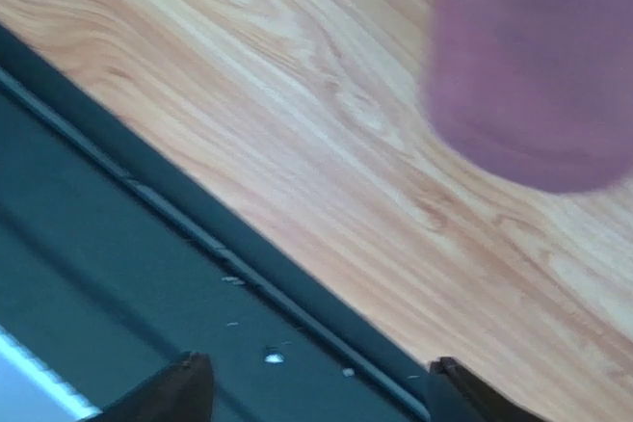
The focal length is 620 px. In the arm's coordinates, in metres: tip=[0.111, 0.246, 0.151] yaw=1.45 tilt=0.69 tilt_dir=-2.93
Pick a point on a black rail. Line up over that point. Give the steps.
Black rail: at (188, 226)
Going straight down, the gripper lands at: (403, 263)
Error right in the image ≈ -0.110 m
Error up in the image ≈ 0.014 m
Image right, in the arm's axes = (cos(yaw), sin(yaw)) = (cos(1.45), sin(1.45)) = (0.121, 0.993)
Image up, in the arm's axes = (-sin(yaw), cos(yaw)) = (-0.993, 0.121)
Move = error right × image right + error up × image up = -0.110 × (0.121, 0.993) + 0.014 × (-0.993, 0.121) = (-0.027, -0.108) m
Goal = tip + move = (0.111, 0.246) + (-0.027, -0.108) = (0.084, 0.138) m
Length of the move = √((-0.027)² + (-0.108)²) = 0.111 m
Lined up to begin with (within 0.02 m)? 0.111 ≥ 0.02, so no
